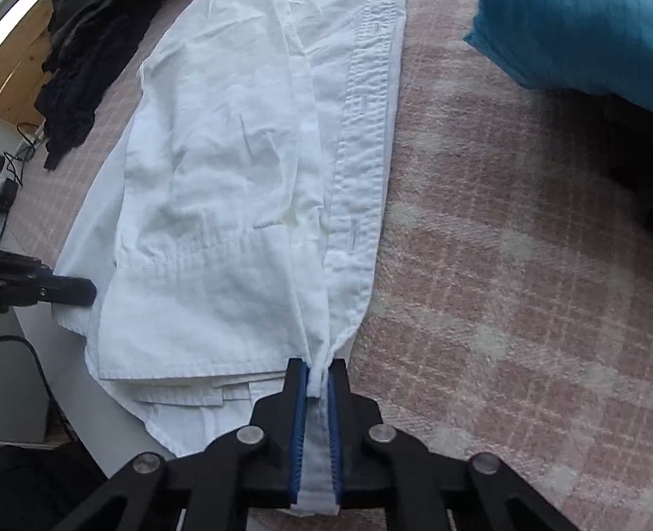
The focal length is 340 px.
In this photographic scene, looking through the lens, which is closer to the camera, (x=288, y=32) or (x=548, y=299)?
(x=548, y=299)

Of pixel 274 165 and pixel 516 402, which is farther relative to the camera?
pixel 274 165

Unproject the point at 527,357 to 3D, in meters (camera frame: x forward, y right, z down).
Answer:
(0.095, 0.067, 0.029)

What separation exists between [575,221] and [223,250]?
0.144m

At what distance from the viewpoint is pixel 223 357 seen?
132 millimetres

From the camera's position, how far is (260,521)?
109 millimetres

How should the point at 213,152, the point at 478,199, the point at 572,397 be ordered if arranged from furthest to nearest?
the point at 213,152
the point at 478,199
the point at 572,397

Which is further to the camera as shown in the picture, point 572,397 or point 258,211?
point 258,211

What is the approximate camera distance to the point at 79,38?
0.355 meters

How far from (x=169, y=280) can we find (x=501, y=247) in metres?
0.144

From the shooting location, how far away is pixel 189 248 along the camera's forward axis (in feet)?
0.498

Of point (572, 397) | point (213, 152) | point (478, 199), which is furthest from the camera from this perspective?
point (213, 152)

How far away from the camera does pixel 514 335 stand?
0.099 meters

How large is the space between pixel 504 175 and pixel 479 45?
2.02 inches

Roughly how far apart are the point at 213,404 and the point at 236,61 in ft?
0.681

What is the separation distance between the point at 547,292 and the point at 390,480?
0.264ft

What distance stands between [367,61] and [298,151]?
0.224 feet

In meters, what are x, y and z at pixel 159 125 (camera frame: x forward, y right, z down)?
(0.197, -0.111, -0.096)

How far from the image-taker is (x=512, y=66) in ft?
0.292

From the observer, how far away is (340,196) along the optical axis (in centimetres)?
13.9

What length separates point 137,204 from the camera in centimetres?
17.8

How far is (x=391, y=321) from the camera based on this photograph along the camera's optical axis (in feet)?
0.386

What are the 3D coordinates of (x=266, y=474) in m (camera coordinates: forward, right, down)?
(0.066, -0.013, 0.047)
